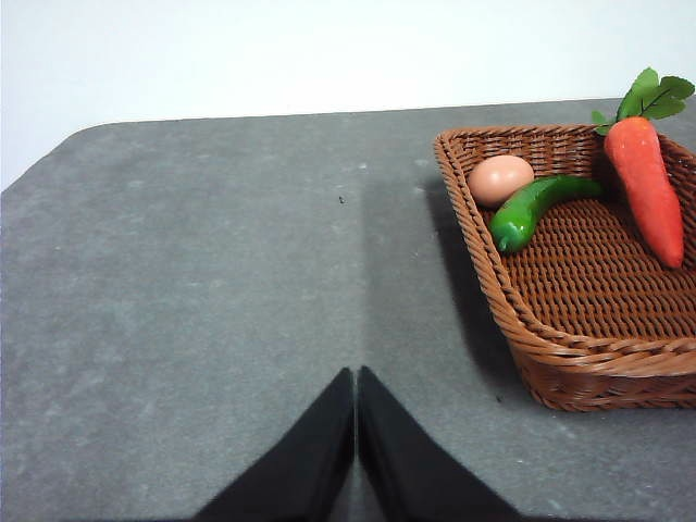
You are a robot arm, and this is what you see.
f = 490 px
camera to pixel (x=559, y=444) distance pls about 24.4 cm
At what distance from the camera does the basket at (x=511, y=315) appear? about 22.5 cm
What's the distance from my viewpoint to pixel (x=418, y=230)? about 42.4 cm
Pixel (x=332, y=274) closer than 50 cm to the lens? yes
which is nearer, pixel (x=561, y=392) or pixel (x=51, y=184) pixel (x=561, y=392)
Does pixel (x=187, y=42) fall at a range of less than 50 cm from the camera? no
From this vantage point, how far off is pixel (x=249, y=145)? about 60.7 cm
